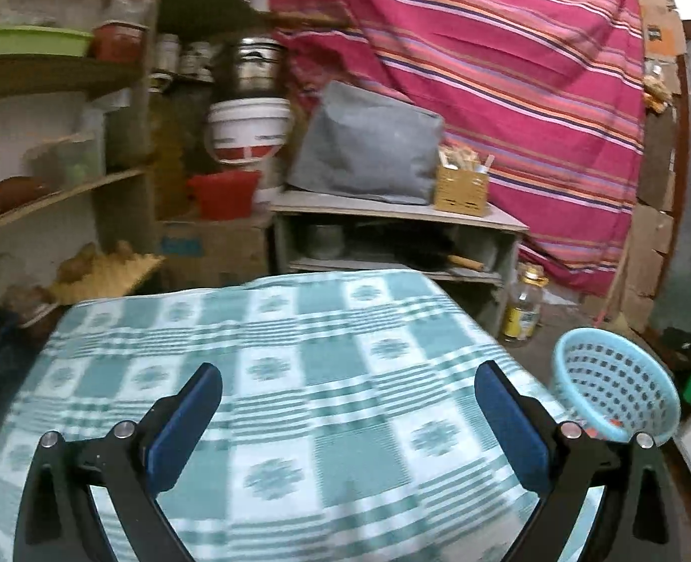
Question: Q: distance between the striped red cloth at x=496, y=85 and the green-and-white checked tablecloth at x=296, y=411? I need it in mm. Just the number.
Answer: 1284

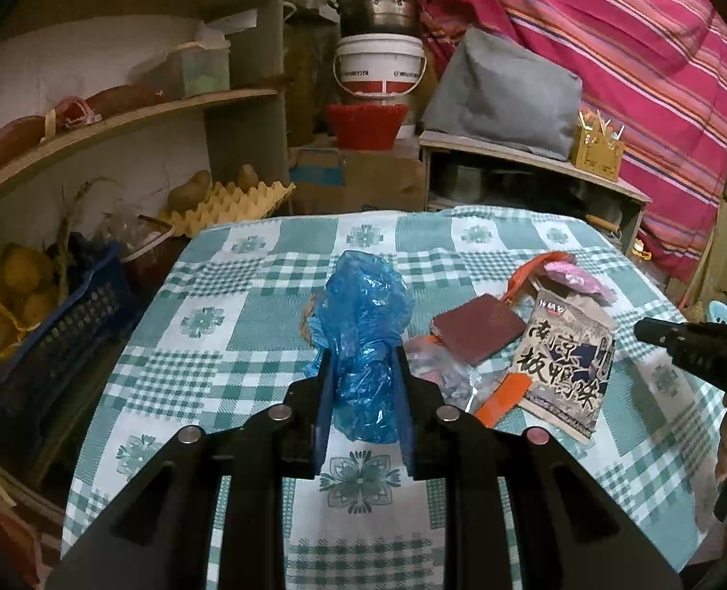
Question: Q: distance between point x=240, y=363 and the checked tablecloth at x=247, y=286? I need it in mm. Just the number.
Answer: 108

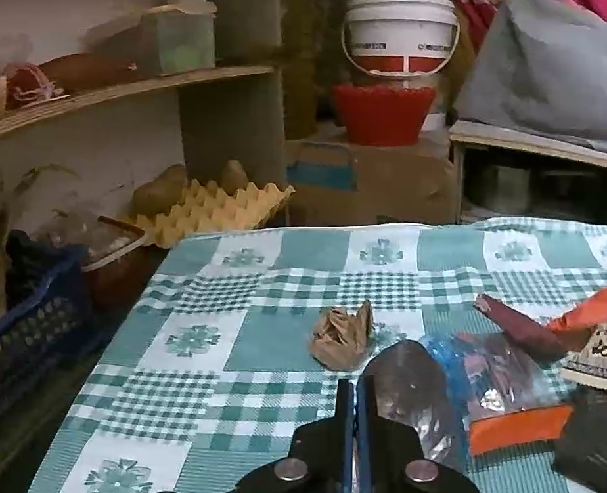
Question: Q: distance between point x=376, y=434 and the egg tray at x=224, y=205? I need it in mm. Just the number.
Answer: 723

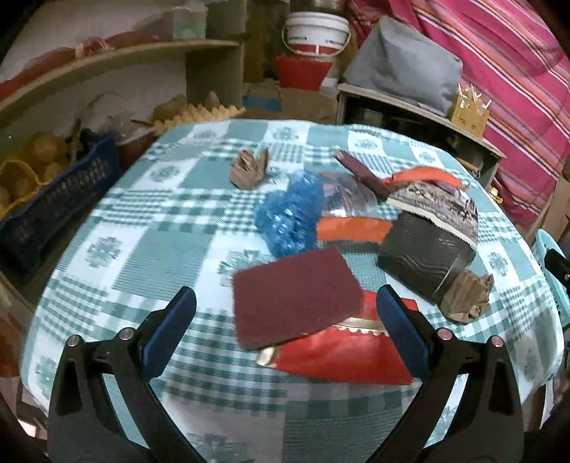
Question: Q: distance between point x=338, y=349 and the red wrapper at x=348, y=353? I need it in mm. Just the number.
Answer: 7

